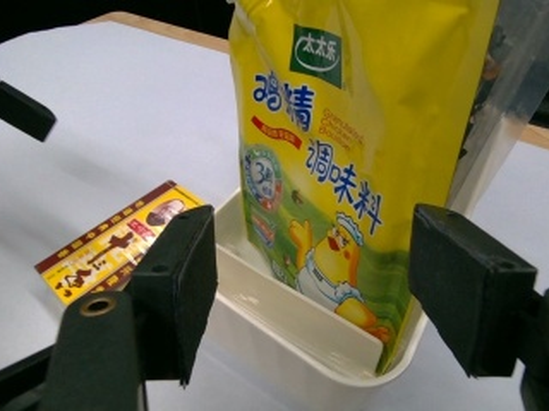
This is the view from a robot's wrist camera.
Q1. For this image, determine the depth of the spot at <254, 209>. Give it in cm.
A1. 24.7 centimetres

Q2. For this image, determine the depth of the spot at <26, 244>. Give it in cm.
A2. 30.6 centimetres

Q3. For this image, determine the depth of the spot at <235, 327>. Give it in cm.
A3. 17.8 centimetres

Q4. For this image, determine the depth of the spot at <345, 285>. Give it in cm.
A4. 17.5 centimetres

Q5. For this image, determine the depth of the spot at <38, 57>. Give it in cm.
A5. 54.5 centimetres

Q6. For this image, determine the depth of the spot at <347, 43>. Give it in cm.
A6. 12.8 centimetres

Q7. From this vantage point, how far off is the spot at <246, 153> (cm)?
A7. 22.7 centimetres

